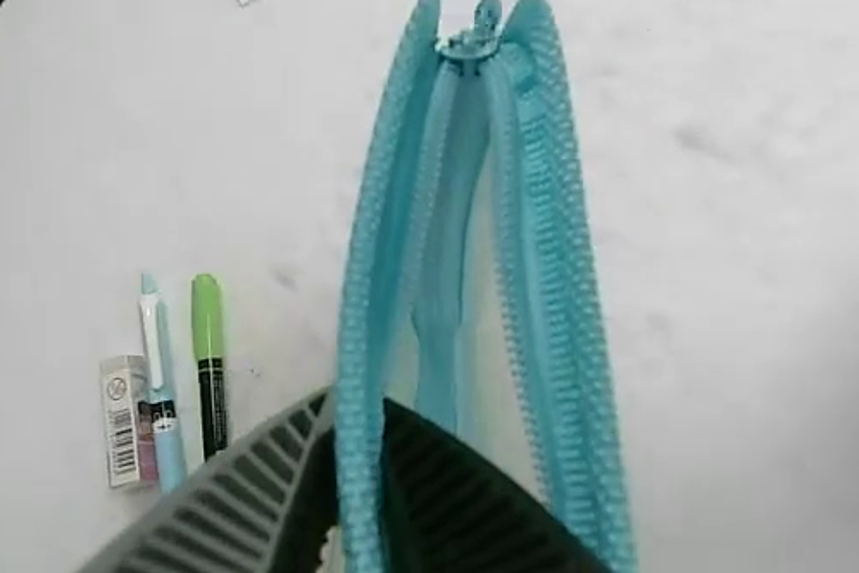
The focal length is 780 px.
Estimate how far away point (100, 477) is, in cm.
36.7
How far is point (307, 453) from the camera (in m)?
0.112
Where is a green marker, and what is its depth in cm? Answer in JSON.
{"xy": [206, 365], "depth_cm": 35.1}
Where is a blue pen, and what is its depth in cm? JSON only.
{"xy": [159, 387], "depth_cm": 35.6}
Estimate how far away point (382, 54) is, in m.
0.371
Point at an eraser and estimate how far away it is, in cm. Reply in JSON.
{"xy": [125, 423], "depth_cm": 35.3}
